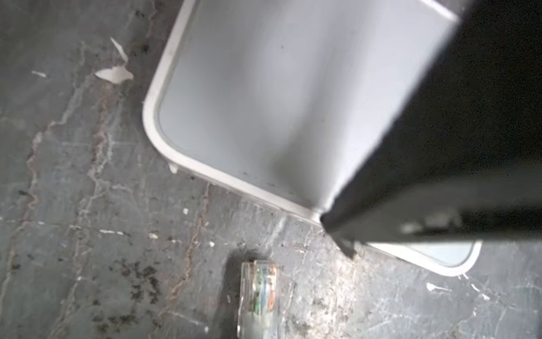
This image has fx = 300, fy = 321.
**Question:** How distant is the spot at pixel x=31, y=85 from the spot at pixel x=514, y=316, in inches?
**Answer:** 7.4

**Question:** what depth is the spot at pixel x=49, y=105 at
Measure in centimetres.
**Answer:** 8.5

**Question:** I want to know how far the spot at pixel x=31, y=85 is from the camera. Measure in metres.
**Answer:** 0.084

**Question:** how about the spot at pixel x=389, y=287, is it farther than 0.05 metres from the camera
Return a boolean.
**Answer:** True

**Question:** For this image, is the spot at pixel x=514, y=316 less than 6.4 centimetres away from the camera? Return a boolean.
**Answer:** False

